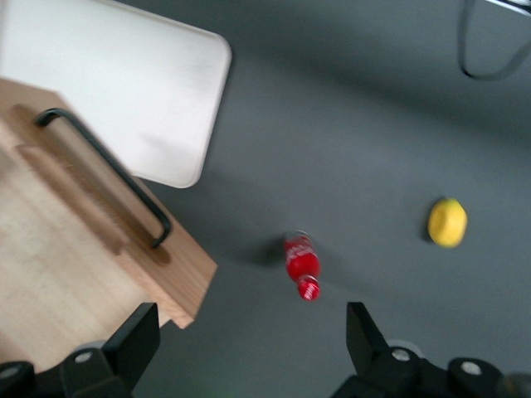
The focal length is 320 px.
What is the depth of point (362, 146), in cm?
57.2
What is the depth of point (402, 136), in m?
0.57
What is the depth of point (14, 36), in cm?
52.9
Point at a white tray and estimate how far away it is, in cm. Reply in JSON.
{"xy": [143, 75], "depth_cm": 54.3}
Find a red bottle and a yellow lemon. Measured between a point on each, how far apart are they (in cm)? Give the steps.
Red bottle: at (303, 267), depth ≈ 47.7 cm
Yellow lemon: at (446, 223), depth ≈ 55.2 cm
Difference across the image ≈ 26.5 cm
Depth difference = 55.2 - 47.7 = 7.5 cm
Distance = sqrt(difference across the image^2 + depth difference^2) = sqrt(26.5^2 + 7.5^2) = 27.5 cm
